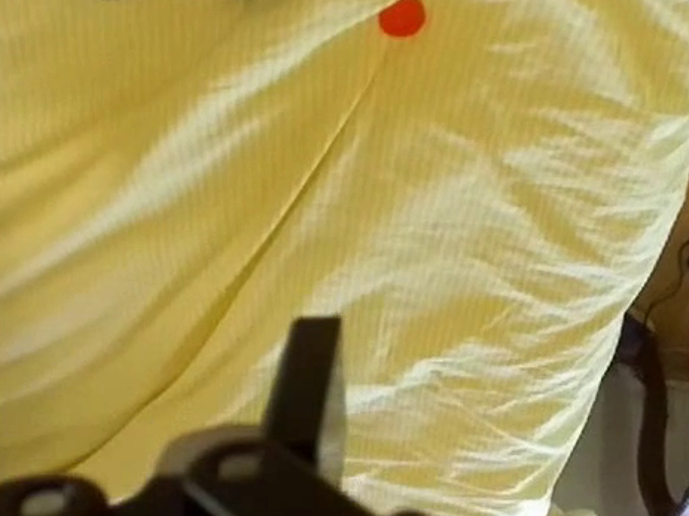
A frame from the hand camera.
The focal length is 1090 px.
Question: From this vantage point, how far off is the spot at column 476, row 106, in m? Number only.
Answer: 0.778

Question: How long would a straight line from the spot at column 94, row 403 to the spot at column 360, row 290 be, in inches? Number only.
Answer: 15.6

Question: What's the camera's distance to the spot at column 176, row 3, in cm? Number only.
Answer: 77.1

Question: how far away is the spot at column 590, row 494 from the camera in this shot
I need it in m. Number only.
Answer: 2.226

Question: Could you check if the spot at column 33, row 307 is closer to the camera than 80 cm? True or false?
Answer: false

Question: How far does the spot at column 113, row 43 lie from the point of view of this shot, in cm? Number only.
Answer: 80.3

